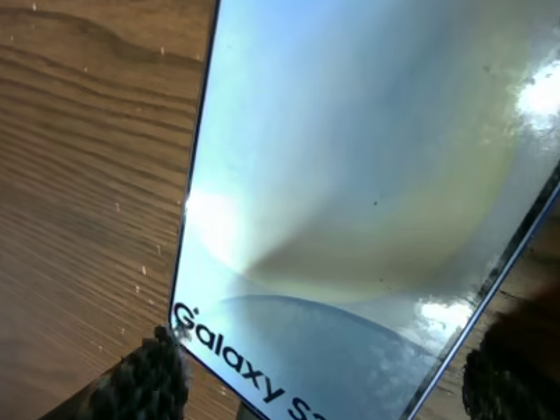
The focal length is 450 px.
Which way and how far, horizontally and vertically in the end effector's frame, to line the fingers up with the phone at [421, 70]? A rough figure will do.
Right: 1 centimeter, up: 6 centimeters.
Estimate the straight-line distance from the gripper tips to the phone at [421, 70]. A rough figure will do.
6 centimeters.
